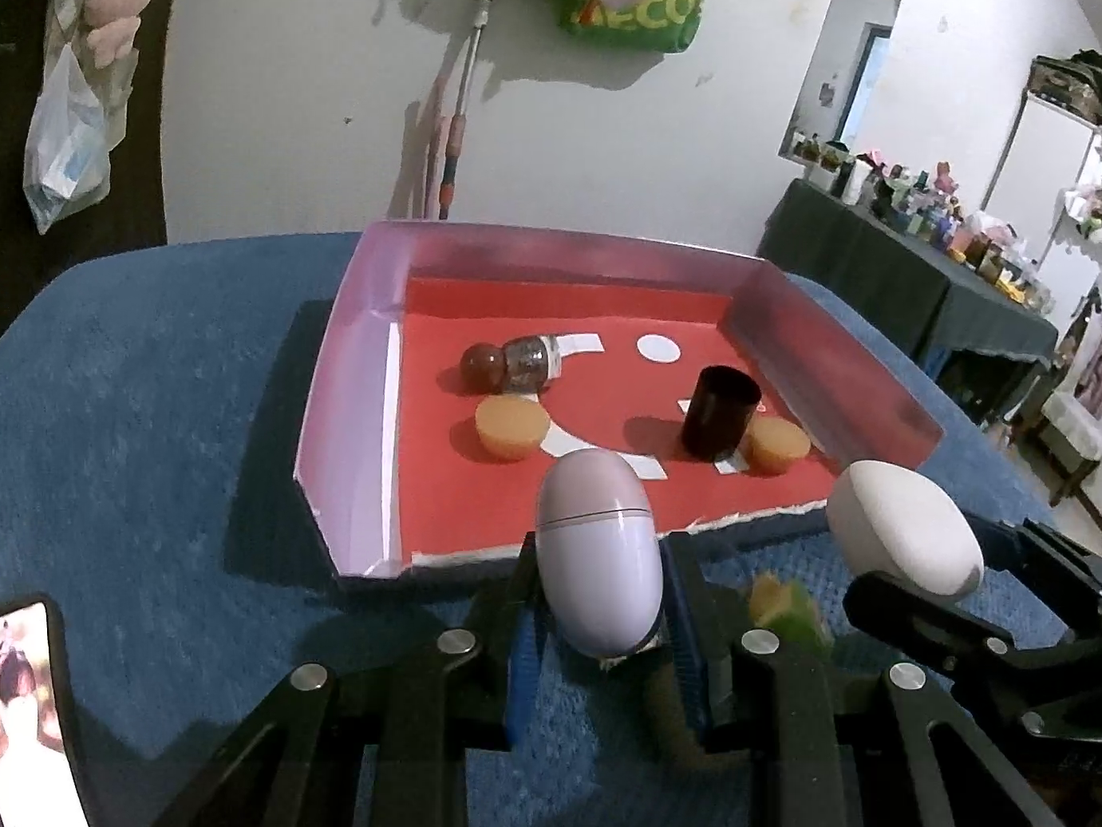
Input: For a grab at the centre of this view, which way would the grab be too far relative to the upright dark cup, left or right?
Output: left
Input: If the arm swaps the places of the small brown bottle at pixel (x=513, y=365) and the upright dark cup, which way does the small brown bottle at pixel (x=513, y=365) travel in the image, right or left?
Output: right
